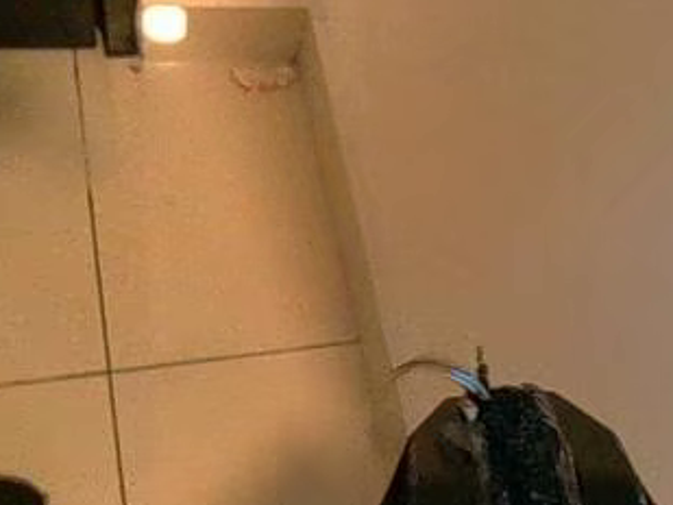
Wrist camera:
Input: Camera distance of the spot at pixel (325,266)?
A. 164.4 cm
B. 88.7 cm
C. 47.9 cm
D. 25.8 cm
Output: B.
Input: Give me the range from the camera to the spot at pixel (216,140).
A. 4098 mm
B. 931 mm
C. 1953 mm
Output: B.
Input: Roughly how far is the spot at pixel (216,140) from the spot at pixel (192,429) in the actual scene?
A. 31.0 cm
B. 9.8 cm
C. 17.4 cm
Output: A.
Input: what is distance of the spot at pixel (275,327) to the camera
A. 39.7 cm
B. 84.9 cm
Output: B.
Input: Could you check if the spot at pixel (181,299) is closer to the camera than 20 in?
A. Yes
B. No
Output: B.
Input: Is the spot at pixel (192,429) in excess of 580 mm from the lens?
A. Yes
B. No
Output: A.
